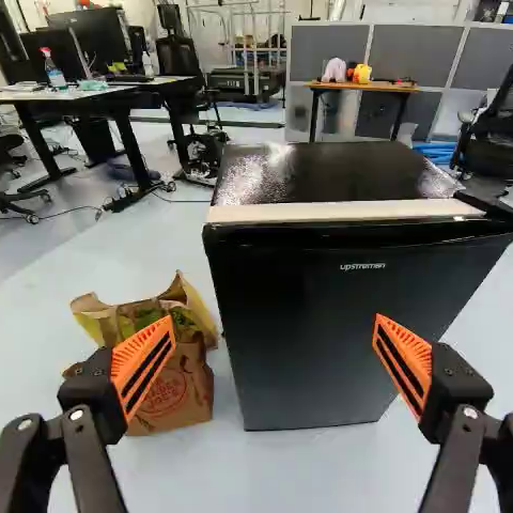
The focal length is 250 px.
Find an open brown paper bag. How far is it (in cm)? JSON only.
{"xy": [170, 390], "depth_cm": 78.2}
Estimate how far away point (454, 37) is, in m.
2.117
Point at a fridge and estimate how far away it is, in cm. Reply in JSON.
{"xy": [336, 321], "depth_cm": 46.9}
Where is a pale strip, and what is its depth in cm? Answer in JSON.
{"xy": [346, 212], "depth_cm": 37.8}
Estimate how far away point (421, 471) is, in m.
0.755
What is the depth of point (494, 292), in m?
1.306
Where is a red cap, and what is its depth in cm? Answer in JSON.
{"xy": [46, 51], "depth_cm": 157.9}
